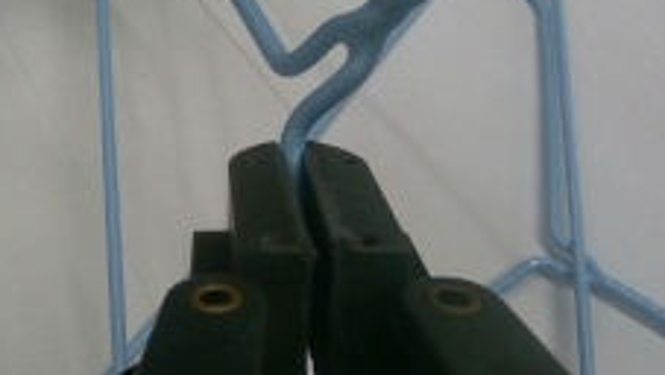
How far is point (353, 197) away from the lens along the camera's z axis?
0.300 ft

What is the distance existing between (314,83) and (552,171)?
0.105 m

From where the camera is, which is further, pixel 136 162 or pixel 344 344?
pixel 136 162

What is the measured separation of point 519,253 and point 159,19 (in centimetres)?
19.2

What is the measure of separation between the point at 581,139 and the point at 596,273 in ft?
0.207

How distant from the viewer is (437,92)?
29.2cm

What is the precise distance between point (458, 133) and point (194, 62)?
0.121 meters

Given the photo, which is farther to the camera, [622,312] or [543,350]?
[622,312]

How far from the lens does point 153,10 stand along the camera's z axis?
30.2cm

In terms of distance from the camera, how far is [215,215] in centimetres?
25.0

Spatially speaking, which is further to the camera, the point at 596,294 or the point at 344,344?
the point at 596,294

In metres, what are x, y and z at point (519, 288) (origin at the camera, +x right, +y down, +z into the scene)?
(0.067, 0.037, 0.248)

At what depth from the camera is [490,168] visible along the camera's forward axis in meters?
0.274

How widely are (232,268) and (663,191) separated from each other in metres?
0.241

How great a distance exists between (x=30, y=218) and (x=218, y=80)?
0.102 m

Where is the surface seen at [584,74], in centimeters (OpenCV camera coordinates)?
(11.1, -5.1, 30.5)

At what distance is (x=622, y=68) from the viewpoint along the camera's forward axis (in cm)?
30.8

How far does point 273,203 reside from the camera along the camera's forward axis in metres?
0.089

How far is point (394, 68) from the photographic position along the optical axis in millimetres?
297

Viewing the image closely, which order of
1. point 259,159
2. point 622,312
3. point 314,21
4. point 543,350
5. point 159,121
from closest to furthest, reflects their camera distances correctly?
point 543,350 < point 259,159 < point 622,312 < point 159,121 < point 314,21

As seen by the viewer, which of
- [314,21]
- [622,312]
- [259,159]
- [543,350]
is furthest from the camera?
[314,21]

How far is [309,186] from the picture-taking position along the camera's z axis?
0.098 metres

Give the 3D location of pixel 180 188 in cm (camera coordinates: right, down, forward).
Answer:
(-6.2, 0.1, 25.4)
